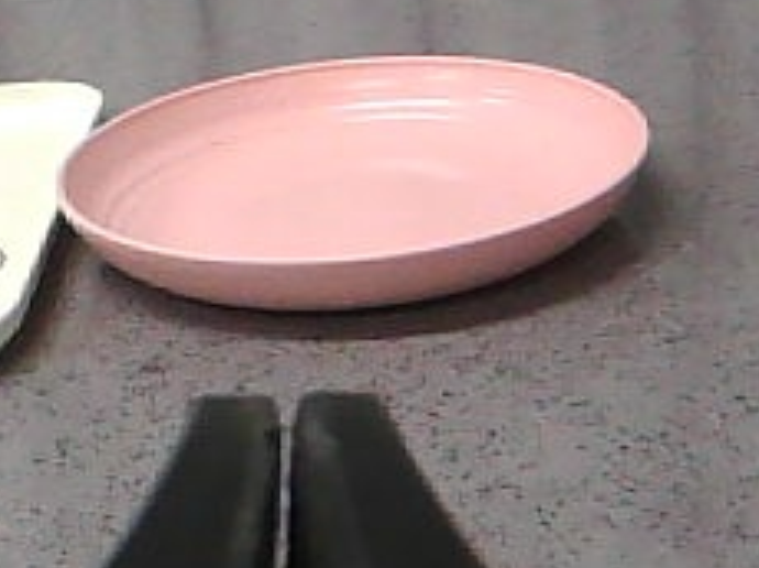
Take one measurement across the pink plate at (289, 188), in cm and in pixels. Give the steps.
True size ≈ 18.8 cm
Edge pixels: (64, 206), (640, 161)
Size in pixels = √((640 - 64)² + (206 - 161)²) = 578 px
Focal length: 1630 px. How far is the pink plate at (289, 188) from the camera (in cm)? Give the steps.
Depth = focal length × true size / size in pixels = 1630 × 18.8 / 578 = 53.0 cm
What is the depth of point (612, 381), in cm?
43.4
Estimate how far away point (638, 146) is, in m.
0.522
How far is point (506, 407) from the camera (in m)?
0.426
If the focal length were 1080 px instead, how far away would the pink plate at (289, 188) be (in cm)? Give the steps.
Depth = focal length × true size / size in pixels = 1080 × 18.8 / 578 = 35.1 cm
